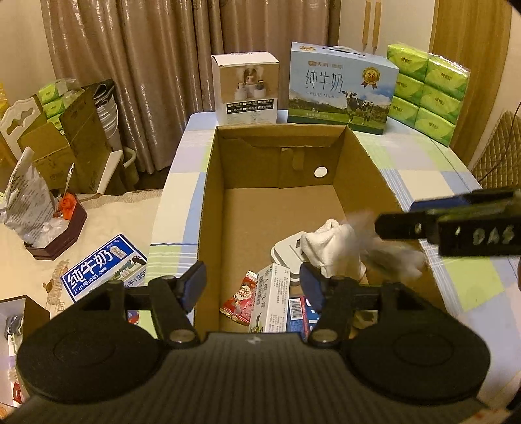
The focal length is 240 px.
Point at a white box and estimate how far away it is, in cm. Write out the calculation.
Position in the image: (272, 292)
Opposite edges: (255, 297), (288, 300)
Size in pixels = sqrt((288 - 255)^2 + (300 - 297)^2) = 33 px
Real size: about 3.8 cm
Depth = focal length * real size / size in pixels = 240 * 3.8 / 33 = 27.6 cm
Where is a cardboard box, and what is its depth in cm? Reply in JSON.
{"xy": [335, 84], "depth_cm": 51.9}
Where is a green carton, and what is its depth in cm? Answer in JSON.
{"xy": [433, 125], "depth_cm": 56.8}
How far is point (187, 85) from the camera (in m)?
1.341
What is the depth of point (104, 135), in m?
1.102
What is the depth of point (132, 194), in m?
0.837
